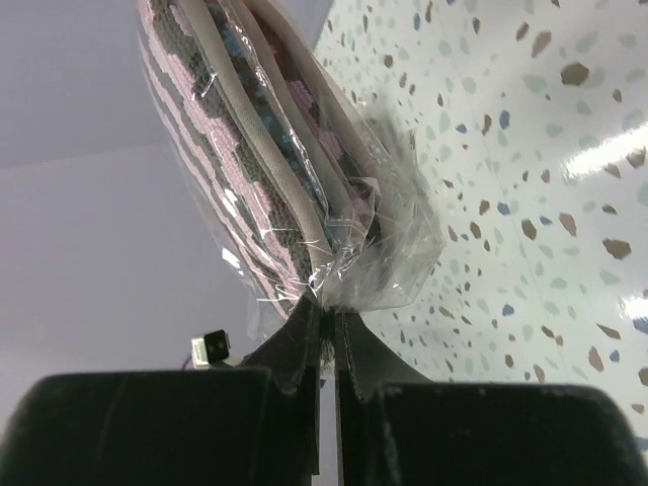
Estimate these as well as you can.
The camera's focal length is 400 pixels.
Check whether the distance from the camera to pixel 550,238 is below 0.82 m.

Yes.

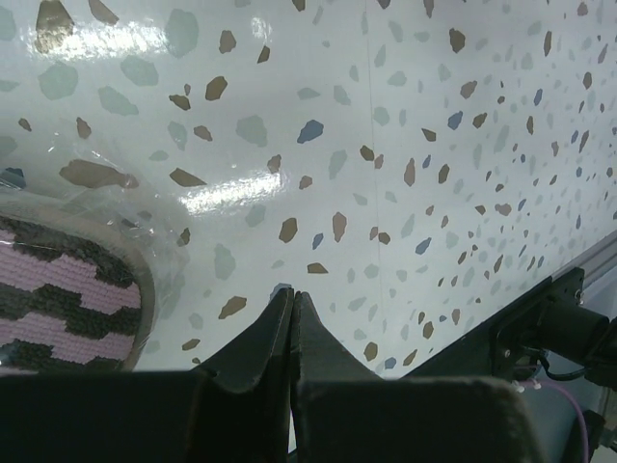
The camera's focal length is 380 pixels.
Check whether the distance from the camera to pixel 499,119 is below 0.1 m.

No.

